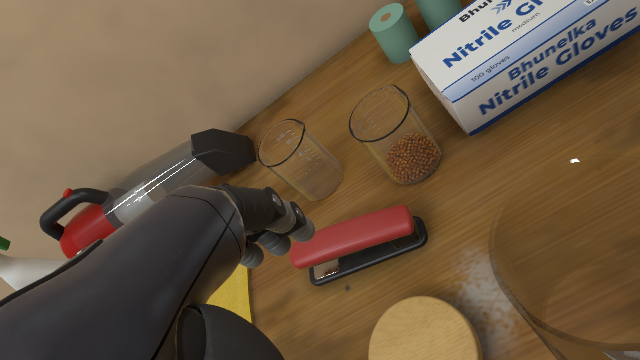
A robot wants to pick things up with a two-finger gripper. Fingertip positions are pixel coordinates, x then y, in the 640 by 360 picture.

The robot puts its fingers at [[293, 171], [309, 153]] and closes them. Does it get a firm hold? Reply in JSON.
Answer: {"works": false, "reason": "too_narrow"}

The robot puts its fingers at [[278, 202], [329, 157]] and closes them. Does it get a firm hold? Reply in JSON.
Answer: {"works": false, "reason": "slips"}

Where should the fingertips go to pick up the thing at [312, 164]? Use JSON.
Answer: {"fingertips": [[281, 189], [327, 139]]}

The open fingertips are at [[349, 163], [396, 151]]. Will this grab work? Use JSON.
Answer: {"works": false, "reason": "finger_hits_object"}

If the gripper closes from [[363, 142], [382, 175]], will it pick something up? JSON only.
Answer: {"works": true}

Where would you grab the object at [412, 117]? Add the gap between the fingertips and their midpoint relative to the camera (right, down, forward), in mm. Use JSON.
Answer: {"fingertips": [[366, 166], [432, 125]], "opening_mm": 81, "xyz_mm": [83, -36, 436]}

